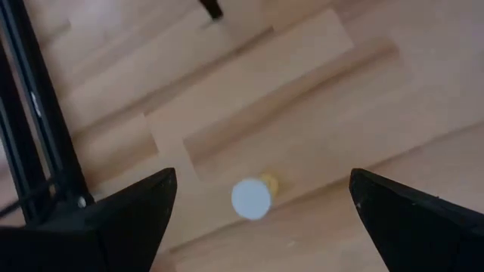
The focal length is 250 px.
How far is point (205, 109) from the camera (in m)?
0.238
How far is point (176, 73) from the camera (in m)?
0.248
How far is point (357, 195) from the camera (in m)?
0.099
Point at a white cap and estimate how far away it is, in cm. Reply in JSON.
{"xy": [251, 193], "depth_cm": 16.1}
